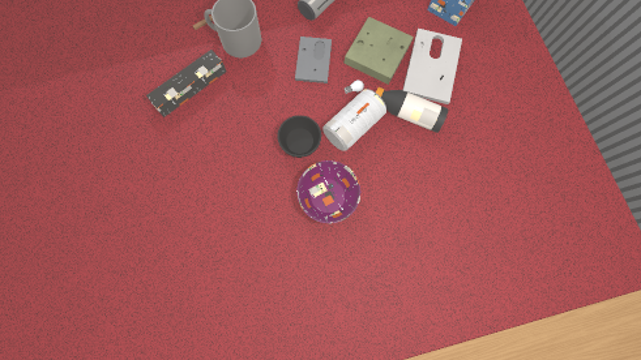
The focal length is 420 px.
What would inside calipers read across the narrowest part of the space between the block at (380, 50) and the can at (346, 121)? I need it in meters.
0.054 m

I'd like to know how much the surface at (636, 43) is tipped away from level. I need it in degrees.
90°

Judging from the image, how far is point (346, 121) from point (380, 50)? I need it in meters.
0.200 m

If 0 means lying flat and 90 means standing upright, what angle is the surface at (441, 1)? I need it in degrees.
90°

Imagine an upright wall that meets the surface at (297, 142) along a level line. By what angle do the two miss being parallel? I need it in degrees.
89°

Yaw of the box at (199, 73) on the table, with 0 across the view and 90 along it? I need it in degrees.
41°

